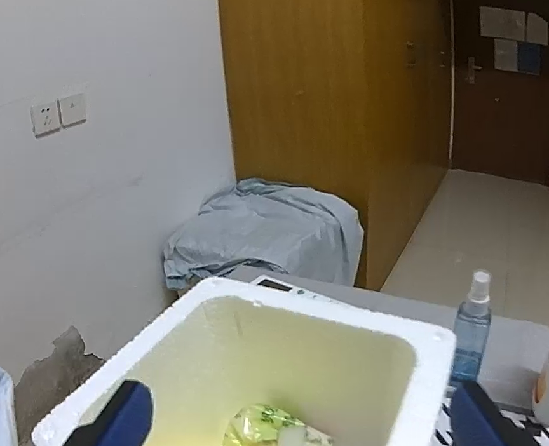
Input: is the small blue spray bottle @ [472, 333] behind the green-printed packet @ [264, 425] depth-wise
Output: yes
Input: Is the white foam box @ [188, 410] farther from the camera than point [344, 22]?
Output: no
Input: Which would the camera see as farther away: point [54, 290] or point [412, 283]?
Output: point [412, 283]
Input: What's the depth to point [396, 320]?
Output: 215 mm
